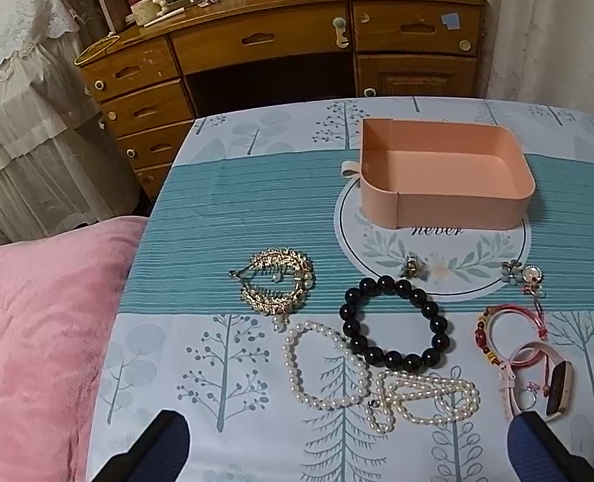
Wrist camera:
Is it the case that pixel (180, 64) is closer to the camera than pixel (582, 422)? no
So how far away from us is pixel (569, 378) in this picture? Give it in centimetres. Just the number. 21.4
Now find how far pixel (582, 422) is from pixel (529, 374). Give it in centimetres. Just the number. 6.3
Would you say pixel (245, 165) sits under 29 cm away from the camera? no
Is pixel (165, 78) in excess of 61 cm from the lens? yes
